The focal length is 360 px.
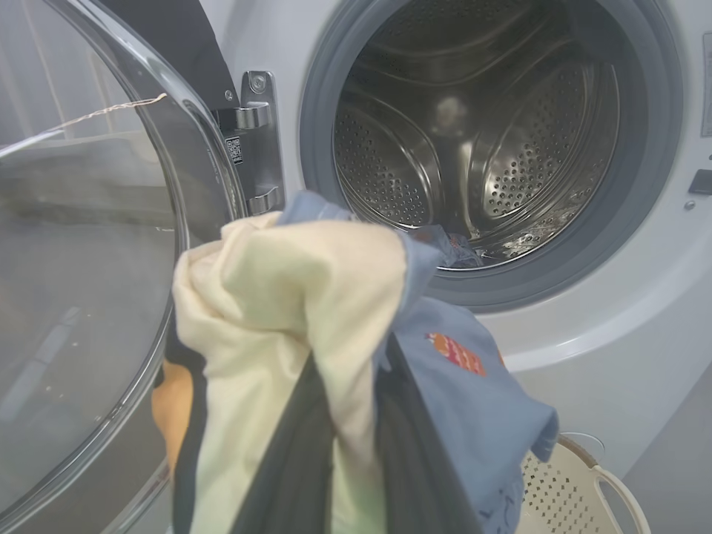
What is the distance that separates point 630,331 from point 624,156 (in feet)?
0.598

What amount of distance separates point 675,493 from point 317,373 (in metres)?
0.740

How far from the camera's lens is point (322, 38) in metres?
0.304

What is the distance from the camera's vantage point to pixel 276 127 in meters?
0.338

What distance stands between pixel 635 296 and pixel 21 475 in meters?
0.520

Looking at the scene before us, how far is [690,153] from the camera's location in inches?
11.80

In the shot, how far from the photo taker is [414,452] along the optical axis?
61mm

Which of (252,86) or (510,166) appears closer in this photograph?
(252,86)

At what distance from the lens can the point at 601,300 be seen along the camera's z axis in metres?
0.377

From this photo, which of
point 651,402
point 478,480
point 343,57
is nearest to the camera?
point 478,480

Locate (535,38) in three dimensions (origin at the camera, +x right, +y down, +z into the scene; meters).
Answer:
(0.286, -0.363, 0.572)

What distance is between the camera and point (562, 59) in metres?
0.578

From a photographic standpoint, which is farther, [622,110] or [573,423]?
[573,423]

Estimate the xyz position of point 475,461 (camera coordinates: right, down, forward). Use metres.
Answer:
(0.030, 0.048, 0.086)

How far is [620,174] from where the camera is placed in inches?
13.14

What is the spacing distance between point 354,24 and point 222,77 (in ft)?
0.370

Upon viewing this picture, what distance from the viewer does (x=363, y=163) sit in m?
0.714

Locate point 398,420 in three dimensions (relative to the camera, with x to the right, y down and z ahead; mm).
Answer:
(8, 29, 67)

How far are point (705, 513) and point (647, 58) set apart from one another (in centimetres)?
64.3

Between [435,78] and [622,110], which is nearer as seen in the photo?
[622,110]

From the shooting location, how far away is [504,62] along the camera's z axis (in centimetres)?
59.5

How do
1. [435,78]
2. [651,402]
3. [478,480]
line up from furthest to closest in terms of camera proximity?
[435,78] > [651,402] > [478,480]

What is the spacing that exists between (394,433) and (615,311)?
1.359 feet
